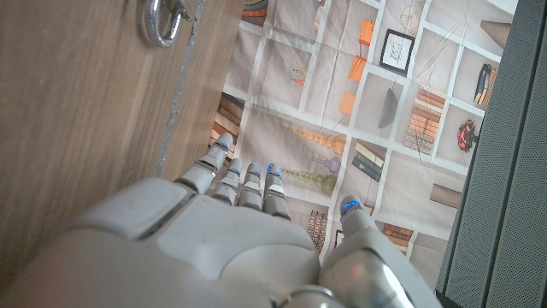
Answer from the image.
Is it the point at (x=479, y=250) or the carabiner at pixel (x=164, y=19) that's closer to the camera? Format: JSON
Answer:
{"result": "carabiner at pixel (x=164, y=19)"}
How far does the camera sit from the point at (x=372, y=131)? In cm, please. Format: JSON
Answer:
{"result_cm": 57.6}
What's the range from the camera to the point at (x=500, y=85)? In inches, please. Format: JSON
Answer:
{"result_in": 46.0}
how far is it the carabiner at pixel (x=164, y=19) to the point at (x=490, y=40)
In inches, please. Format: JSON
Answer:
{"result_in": 36.4}
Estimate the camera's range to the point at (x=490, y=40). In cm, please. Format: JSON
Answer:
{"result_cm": 61.0}
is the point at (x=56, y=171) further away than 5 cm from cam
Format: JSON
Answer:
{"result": true}
